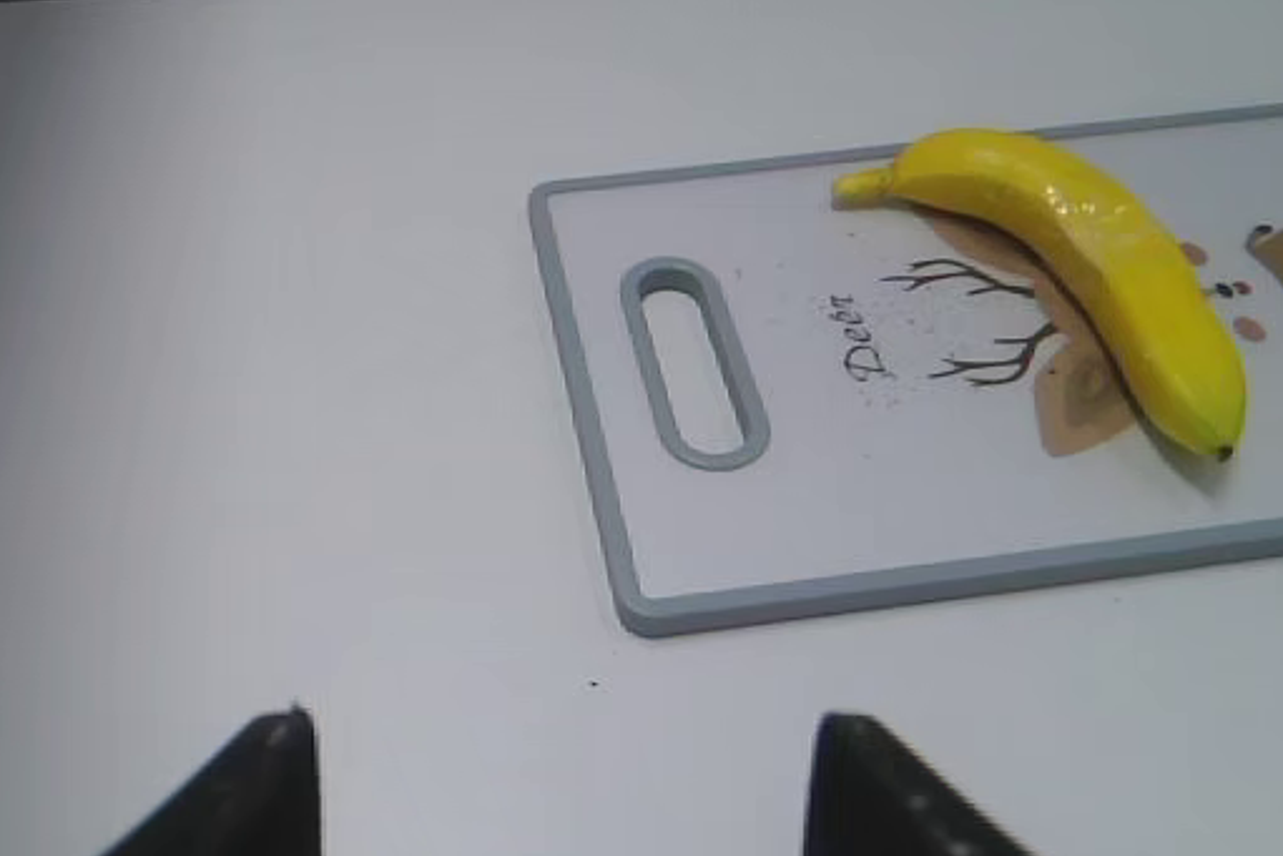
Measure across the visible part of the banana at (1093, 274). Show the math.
Actual span: about 16.2 cm
Endpoints: (907, 145), (1243, 379)
Span in pixels = sqrt((1243 - 907)^2 + (379 - 145)^2) = 409 px
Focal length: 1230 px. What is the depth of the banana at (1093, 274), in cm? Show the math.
Distance from the camera = focal length * actual span / span in pixels = 1230 * 16.2 / 409 = 48.7 cm
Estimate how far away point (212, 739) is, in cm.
37.3
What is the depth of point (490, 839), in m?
0.35
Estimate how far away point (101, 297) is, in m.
0.50
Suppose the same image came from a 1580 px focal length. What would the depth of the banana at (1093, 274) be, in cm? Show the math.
Distance from the camera = focal length * actual span / span in pixels = 1580 * 16.2 / 409 = 62.6 cm
